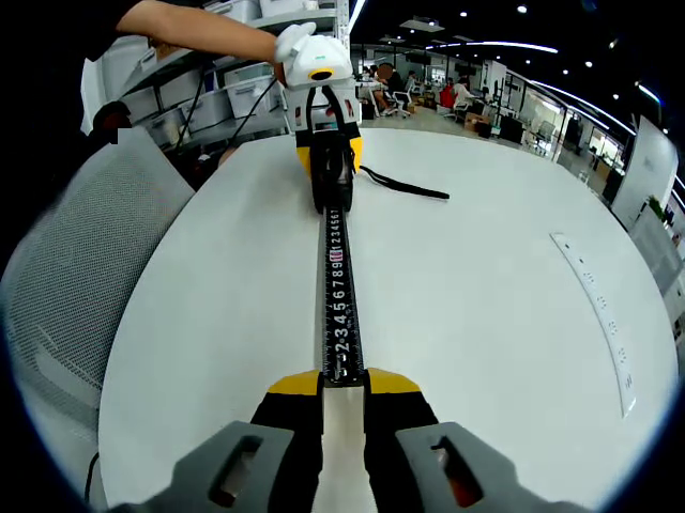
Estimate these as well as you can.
Of the blade at column 337, row 298 and the surface at column 417, row 88, the camera is closer to the blade at column 337, row 298.
The surface at column 477, row 106 appears at a camera distance of 3316 mm.
In camera coordinates, the surface at column 338, row 394 has a depth of 131 mm.
The range from the camera to the surface at column 402, row 208 is 264 mm.
Seen from the camera, the surface at column 402, row 164 lies at a depth of 358 mm.
The vector from the surface at column 402, row 208 to the blade at column 337, row 298 has a length of 156 mm.
Checking the surface at column 242, row 121 against the surface at column 293, row 73, the farther from the camera turns out to be the surface at column 242, row 121.
